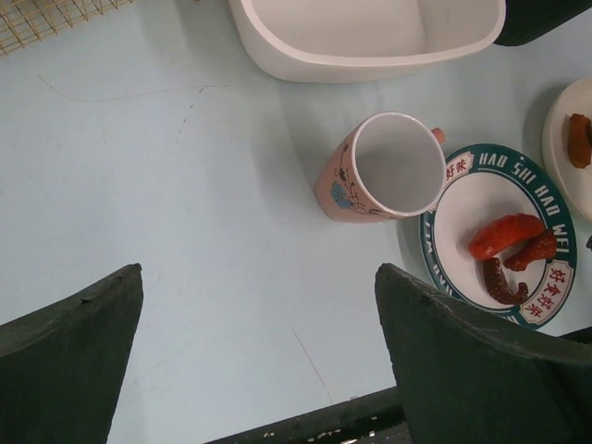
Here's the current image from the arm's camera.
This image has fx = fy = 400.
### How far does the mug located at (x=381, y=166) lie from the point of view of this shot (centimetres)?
37.4 cm

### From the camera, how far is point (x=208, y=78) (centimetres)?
37.2 cm

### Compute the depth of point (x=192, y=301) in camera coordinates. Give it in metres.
0.335 m

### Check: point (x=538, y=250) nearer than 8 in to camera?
no

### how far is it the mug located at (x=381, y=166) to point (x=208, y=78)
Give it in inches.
7.2 in

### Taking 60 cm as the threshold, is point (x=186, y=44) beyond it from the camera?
no

